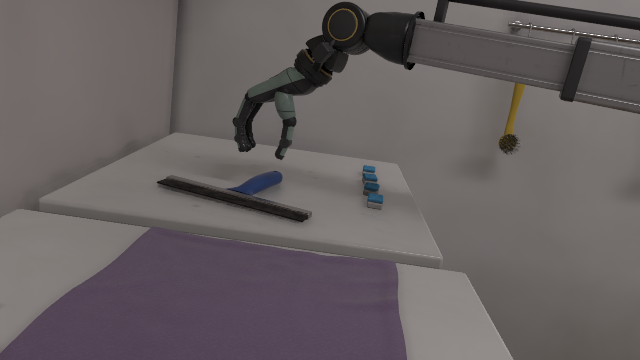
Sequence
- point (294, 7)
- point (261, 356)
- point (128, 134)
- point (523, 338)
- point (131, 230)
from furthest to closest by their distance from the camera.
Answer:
point (523, 338) → point (294, 7) → point (128, 134) → point (131, 230) → point (261, 356)

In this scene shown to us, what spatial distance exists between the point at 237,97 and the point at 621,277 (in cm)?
111.0

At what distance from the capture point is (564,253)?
4.523ft

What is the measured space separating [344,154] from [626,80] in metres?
0.770

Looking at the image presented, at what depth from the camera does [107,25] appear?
0.907m

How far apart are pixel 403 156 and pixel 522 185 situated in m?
0.314

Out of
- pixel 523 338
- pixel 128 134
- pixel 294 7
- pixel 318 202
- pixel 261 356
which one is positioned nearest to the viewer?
pixel 261 356

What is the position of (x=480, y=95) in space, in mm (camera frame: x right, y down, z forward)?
(395, -208, 1290)

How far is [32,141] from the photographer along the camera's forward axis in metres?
0.728

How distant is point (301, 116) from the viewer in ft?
4.332

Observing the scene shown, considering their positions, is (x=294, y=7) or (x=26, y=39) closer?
(x=26, y=39)

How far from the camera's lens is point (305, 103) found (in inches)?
51.66

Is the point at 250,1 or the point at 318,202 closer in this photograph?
the point at 318,202

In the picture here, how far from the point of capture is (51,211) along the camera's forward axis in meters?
0.705

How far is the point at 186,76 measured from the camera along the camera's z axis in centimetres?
130.8

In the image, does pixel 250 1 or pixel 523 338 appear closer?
pixel 250 1

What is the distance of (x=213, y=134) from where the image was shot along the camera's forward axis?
1340 millimetres

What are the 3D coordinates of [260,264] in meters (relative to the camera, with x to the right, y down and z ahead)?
(-0.066, 0.094, 0.584)

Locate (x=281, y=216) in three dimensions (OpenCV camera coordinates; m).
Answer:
(-0.056, 0.053, 0.757)

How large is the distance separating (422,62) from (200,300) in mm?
450

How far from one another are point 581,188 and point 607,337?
1.429 ft

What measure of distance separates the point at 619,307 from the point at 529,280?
0.840ft

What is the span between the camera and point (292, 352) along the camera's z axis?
427 mm
